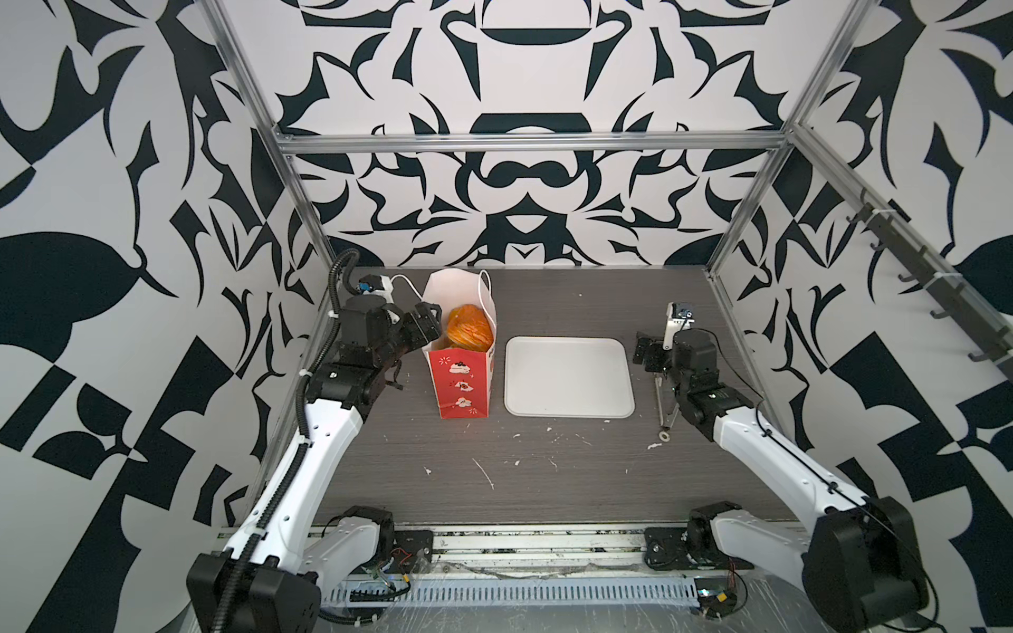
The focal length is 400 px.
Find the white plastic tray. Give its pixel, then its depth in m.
(545, 376), 0.985 m
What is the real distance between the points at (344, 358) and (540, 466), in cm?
49.8
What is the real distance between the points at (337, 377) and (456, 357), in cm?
25.6
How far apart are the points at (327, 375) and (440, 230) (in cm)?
71.4
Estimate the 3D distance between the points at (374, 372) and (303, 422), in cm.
10.5
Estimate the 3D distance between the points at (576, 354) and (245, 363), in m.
0.762
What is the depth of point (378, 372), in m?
0.553
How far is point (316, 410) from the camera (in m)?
0.498
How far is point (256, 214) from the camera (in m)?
0.910
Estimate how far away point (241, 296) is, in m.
0.854
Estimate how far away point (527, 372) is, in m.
0.992
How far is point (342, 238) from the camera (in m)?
1.201
